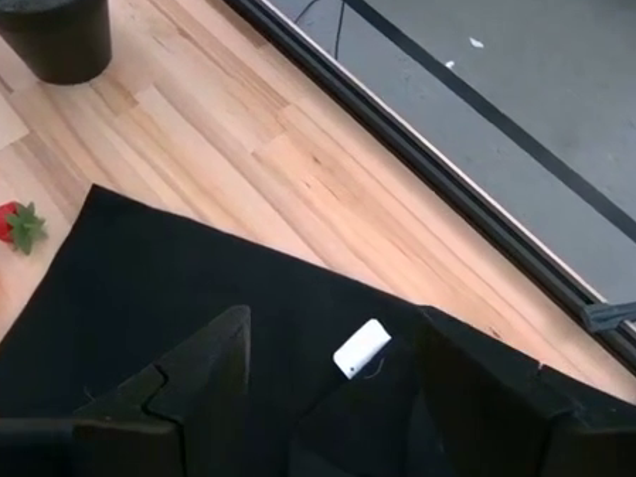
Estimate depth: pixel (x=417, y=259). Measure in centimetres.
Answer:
Somewhere near 42cm.
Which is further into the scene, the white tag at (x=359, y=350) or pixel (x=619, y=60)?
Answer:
That's pixel (x=619, y=60).
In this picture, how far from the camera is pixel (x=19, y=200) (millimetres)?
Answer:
Around 382mm.
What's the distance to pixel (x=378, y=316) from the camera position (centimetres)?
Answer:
Close to 38cm.
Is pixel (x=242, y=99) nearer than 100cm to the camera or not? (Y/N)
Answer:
Y
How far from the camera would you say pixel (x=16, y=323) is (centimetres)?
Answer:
34cm or so.
